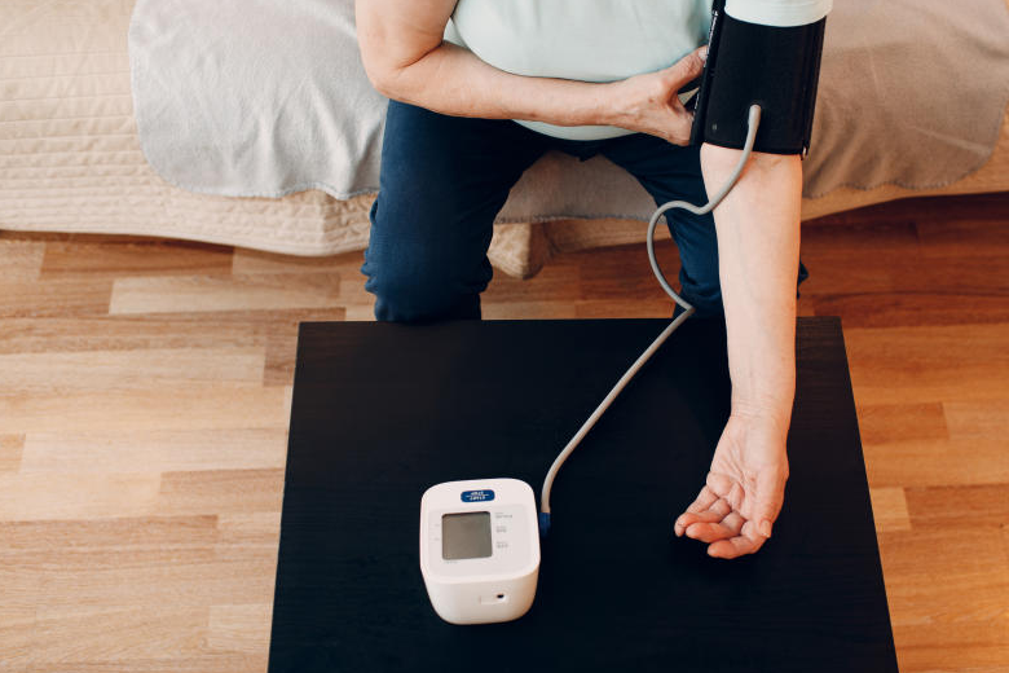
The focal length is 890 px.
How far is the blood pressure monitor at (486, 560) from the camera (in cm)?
64.7
